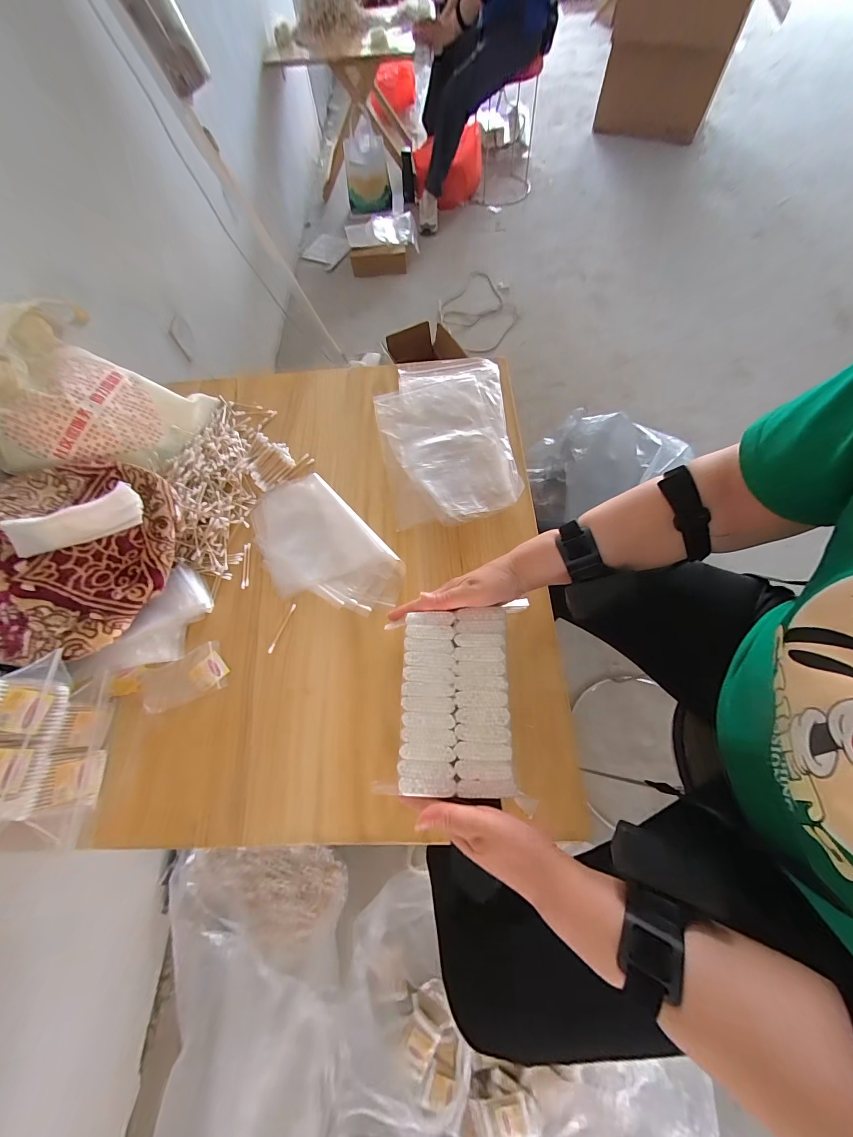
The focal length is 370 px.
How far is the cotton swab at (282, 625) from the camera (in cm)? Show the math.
Edge pixels: (295, 602), (268, 654)
Actual size: about 8.3 cm
Size in pixels = sqrt((295 - 268)^2 + (654 - 602)^2) = 59 px
Distance = focal length * actual size / size in pixels = 370 * 8.3 / 59 = 52.1 cm
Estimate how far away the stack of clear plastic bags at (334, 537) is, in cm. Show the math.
Edge pixels: (274, 488), (390, 607)
Actual size: about 25.4 cm
Size in pixels = sqrt((390 - 274)^2 + (607 - 488)^2) = 166 px
Distance = focal length * actual size / size in pixels = 370 * 25.4 / 166 = 56.6 cm
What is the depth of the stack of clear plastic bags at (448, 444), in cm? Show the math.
Edge pixels: (425, 363), (459, 523)
Actual size: about 28.0 cm
Size in pixels = sqrt((459 - 425)^2 + (523 - 363)^2) = 164 px
Distance = focal length * actual size / size in pixels = 370 * 28.0 / 164 = 63.2 cm
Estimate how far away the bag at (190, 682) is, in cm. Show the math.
Edge pixels: (142, 703), (226, 663)
Actual size: about 12.5 cm
Size in pixels = sqrt((226 - 142)^2 + (703 - 663)^2) = 93 px
Distance = focal length * actual size / size in pixels = 370 * 12.5 / 93 = 49.7 cm
